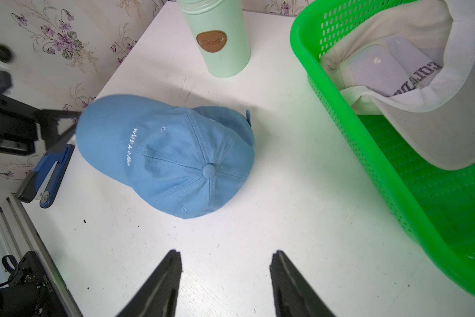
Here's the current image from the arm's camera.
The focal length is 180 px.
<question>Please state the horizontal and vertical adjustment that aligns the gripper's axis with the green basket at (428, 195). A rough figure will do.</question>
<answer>To center the green basket at (428, 195) on the tool axis, the gripper moves 264 millimetres to the right and 54 millimetres down.</answer>
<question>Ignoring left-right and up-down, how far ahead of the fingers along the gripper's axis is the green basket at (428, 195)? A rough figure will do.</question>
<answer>The remaining forward travel before the fingers are even with the green basket at (428, 195) is 125 millimetres.</answer>
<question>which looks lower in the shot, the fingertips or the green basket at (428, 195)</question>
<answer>In the shot, the fingertips appear lower than the green basket at (428, 195).</answer>
